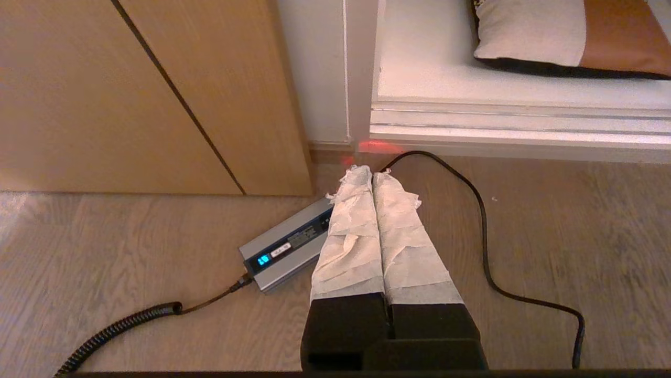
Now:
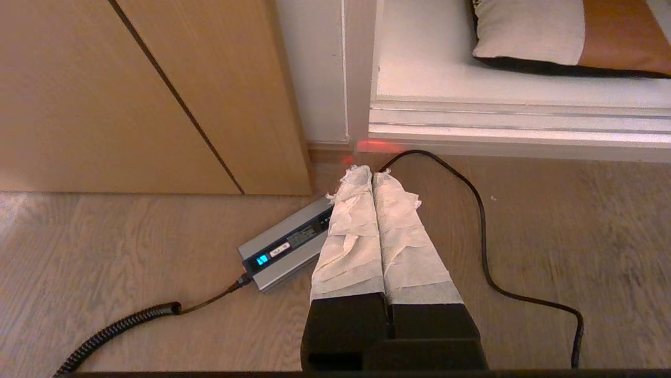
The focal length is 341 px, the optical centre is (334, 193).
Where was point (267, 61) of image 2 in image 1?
[269, 61]
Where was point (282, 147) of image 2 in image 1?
[284, 148]
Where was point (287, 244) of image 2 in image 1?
[288, 245]
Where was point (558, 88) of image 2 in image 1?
[559, 89]
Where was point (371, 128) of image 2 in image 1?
[372, 129]
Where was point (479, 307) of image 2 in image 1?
[480, 307]
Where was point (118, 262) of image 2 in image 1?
[120, 262]
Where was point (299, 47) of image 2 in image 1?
[301, 48]
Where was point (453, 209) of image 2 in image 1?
[454, 209]
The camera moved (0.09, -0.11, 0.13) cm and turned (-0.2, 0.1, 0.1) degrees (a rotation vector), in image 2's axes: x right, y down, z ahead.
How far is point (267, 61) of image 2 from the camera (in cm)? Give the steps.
Match in image 1: (269, 61)
Lens distortion: small
Corrected for the turn = (269, 61) rotated by (0.2, -0.1, -0.1) degrees = (268, 60)
Shift in x = 268 − 267 = 1 px, too small to triangulate
Depth by eye ≈ 42.7 cm
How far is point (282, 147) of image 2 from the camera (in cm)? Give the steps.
Match in image 1: (284, 148)
Lens distortion: small
Corrected for the turn = (284, 148) rotated by (0.2, -0.1, -0.1) degrees = (283, 147)
Shift in x = 283 − 282 = 1 px, too small to triangulate
Depth by eye ≈ 60.7 cm
